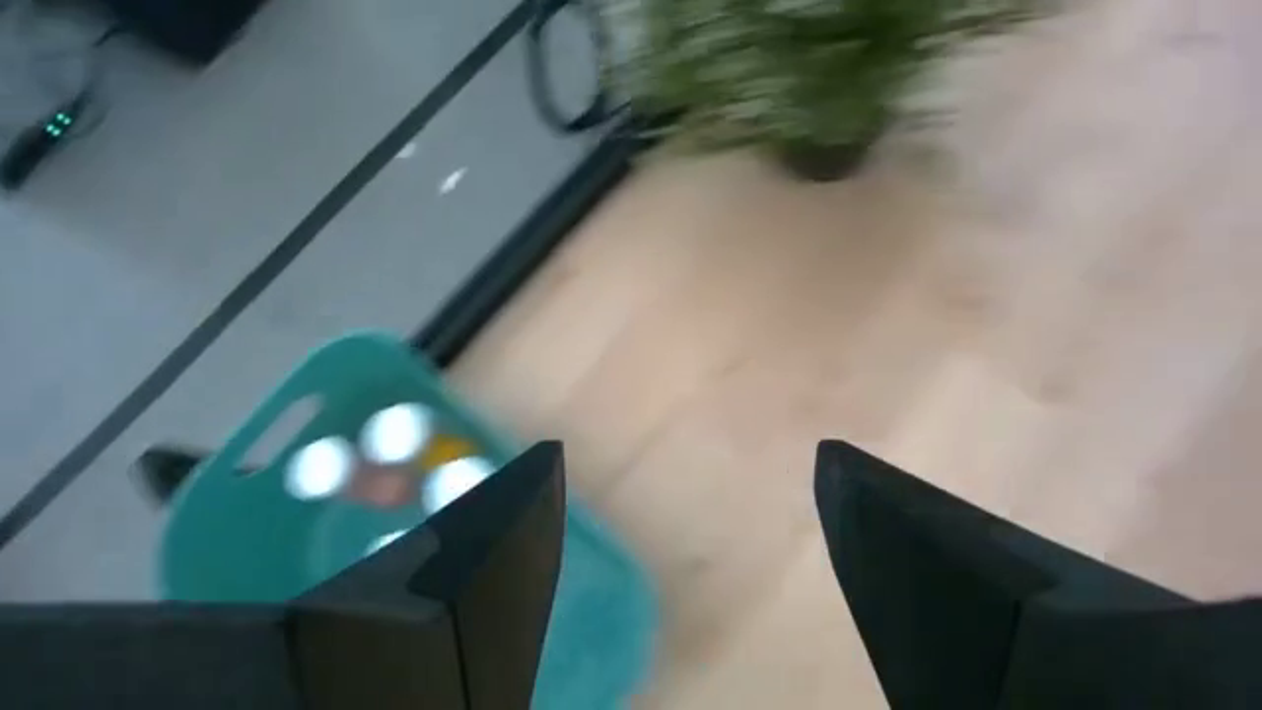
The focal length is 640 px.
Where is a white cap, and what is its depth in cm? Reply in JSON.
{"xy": [322, 464], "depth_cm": 28.3}
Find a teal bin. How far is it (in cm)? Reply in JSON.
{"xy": [257, 543], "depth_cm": 30.8}
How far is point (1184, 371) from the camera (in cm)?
28.0
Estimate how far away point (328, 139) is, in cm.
169.2
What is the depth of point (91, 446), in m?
1.514
